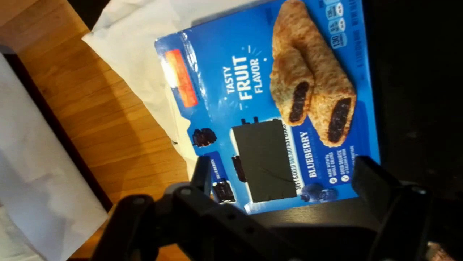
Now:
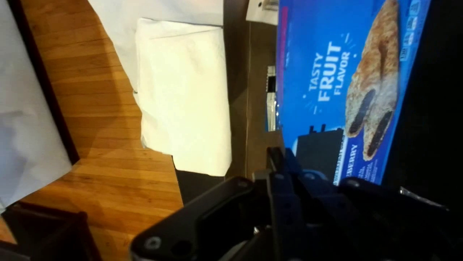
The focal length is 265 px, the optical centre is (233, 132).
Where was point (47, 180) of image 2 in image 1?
[88, 233]
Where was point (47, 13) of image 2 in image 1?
[53, 75]
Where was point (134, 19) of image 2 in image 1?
[161, 73]
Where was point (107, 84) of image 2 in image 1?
[123, 127]
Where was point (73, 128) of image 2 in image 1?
[101, 176]
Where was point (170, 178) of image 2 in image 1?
hidden
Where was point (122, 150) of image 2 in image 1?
[151, 186]
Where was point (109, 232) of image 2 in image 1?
out of view
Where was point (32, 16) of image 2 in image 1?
[40, 82]
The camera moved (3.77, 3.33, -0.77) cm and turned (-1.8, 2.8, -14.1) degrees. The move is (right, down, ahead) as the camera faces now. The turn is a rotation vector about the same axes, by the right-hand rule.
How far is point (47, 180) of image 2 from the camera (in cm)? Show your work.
Match in image 1: (88, 233)
Lens distortion: small
Without the rotation = (88, 233) rotated by (1.8, -2.8, 14.1) degrees = (52, 186)
Shift in y = 186 - 180 = 6 px, too small to triangulate
Depth by eye: about 151.6 cm
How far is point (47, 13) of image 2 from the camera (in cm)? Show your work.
Match in image 1: (53, 75)
Lens distortion: small
Without the rotation = (53, 75) rotated by (1.8, -2.8, 14.1) degrees = (53, 18)
Shift in x = 53 - 47 = 6 px, too small to triangulate
Depth by eye: about 135.4 cm
